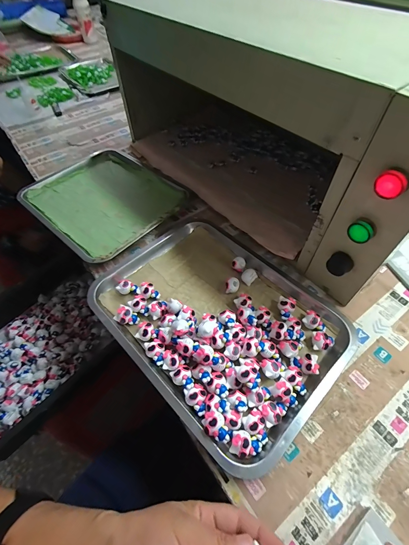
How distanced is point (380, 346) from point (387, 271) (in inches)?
5.73

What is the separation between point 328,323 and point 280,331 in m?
0.09

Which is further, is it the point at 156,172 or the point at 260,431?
the point at 156,172

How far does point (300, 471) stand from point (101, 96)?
3.767 feet

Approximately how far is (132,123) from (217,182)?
0.972ft

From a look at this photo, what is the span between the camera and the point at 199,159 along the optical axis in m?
0.64

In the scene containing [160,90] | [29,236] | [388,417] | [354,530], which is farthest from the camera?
[29,236]

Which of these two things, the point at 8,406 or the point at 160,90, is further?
the point at 160,90

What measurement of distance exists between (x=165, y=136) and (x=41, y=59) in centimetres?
83.7

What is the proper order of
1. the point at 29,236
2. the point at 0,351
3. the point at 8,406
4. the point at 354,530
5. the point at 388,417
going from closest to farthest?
1. the point at 354,530
2. the point at 388,417
3. the point at 8,406
4. the point at 0,351
5. the point at 29,236

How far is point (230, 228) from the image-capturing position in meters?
0.53

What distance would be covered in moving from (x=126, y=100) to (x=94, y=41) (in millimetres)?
1017

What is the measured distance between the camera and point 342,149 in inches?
11.77

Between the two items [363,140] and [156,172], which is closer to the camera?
[363,140]

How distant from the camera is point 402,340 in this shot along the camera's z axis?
1.283ft

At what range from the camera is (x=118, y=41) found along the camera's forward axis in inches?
21.51

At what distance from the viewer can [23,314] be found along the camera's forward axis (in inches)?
26.64

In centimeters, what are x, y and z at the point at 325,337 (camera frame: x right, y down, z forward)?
(16.7, 9.0, 37.1)

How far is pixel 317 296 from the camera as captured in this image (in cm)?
42.8

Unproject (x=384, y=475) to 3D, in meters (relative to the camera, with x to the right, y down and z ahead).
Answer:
(0.202, 0.228, 0.302)

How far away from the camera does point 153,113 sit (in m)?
0.69

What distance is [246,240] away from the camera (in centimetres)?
50.5

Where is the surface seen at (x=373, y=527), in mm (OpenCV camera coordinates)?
(168, 254, 268)
